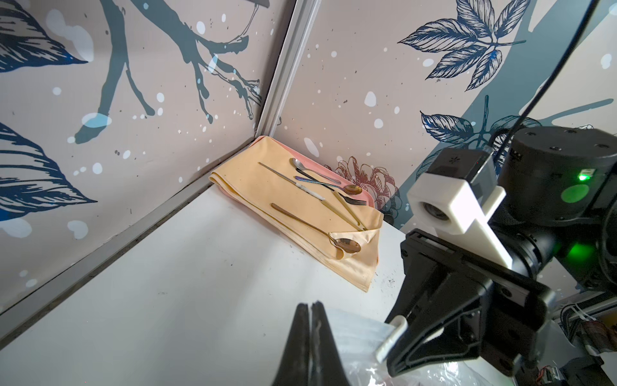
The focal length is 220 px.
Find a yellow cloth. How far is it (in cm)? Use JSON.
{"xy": [254, 180], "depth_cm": 49.5}
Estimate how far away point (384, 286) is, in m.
0.458
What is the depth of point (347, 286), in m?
0.418
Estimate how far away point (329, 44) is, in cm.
51.9
